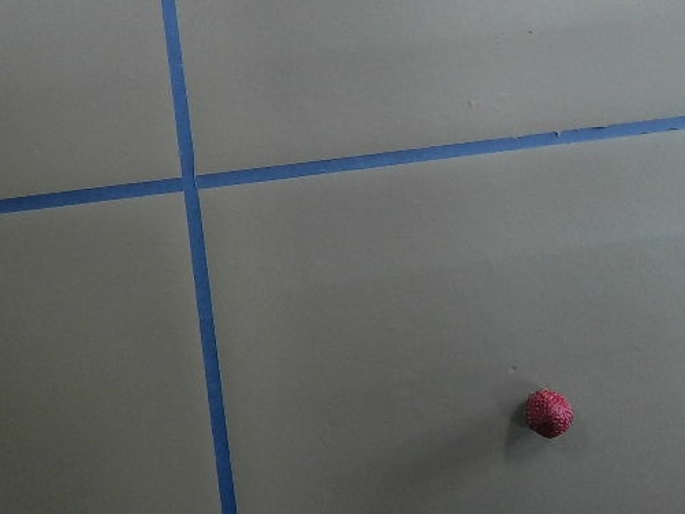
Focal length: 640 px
How far does the camera sit from pixel 543,59 in mm? Leave out the unit.
462
How far would I have to move to get from pixel 615,319 to pixel 223,69 in a straight line in mm? Leave out the unit.
330
Please tell me the depth of pixel 615,319 as seen from the camera. (in mm) Leave out the unit.
454
how far is pixel 364,295 from pixel 428,209 in real life
(in mm) Leave out the unit.
76
I want to know how far pixel 676,59 is from the camera. (in mm) Leave out the unit.
469
Compute the depth of pixel 345,390 in camera coordinates. (in mm) Leave out the unit.
438
